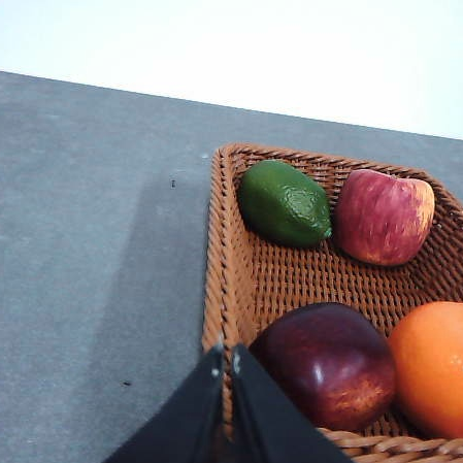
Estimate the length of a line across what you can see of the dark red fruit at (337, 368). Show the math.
Actual span ≈ 5.9 cm
Edges: (289, 312), (379, 416)
Span in the image = √((379 - 289)² + (416 - 312)²) = 138 px
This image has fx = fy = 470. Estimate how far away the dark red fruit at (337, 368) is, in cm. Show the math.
Depth = focal length × actual span / span in the image = 470 × 5.9 / 138 = 20.1 cm
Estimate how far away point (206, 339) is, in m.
0.20
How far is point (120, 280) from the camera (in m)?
0.33
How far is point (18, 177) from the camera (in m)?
0.42
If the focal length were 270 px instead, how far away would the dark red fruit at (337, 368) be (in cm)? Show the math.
Depth = focal length × actual span / span in the image = 270 × 5.9 / 138 = 11.5 cm
